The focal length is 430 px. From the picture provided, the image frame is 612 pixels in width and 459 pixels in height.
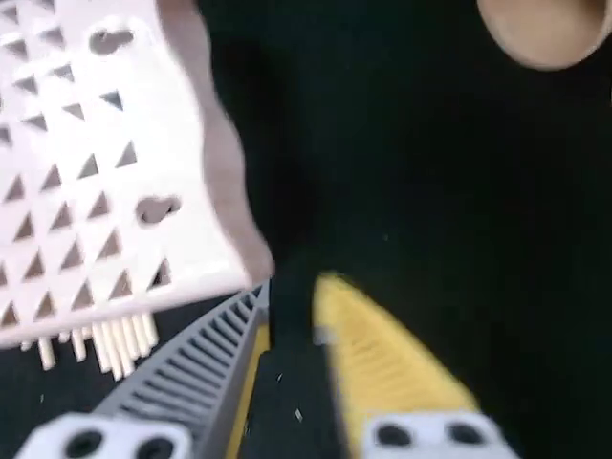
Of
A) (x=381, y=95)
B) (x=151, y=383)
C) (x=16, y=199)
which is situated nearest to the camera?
(x=151, y=383)

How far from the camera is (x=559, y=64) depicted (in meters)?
0.207

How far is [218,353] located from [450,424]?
5.1 cm

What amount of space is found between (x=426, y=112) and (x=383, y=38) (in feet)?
0.138

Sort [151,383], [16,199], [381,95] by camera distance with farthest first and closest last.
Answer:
[381,95], [16,199], [151,383]

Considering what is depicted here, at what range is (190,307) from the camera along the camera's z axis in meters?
0.233

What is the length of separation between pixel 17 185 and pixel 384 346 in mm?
138

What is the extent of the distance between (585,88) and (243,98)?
0.554ft

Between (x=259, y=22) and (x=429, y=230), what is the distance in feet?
0.448

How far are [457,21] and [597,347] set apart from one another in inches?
7.11

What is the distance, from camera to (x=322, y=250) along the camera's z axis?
227 millimetres

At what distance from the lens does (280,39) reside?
0.218 meters

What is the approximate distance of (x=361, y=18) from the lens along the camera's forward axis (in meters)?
0.215

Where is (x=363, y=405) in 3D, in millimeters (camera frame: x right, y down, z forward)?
(12, 33, 84)

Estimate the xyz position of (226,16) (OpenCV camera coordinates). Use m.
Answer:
(-0.039, -0.109, 0.219)

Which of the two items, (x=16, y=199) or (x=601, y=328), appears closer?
(x=16, y=199)

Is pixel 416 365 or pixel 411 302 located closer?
pixel 416 365

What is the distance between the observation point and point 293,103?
0.220 m

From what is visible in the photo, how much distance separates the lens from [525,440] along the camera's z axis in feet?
0.761

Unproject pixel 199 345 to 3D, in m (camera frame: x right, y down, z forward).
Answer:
(-0.024, 0.026, 0.102)

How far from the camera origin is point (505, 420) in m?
0.231

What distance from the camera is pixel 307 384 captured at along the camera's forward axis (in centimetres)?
23.5
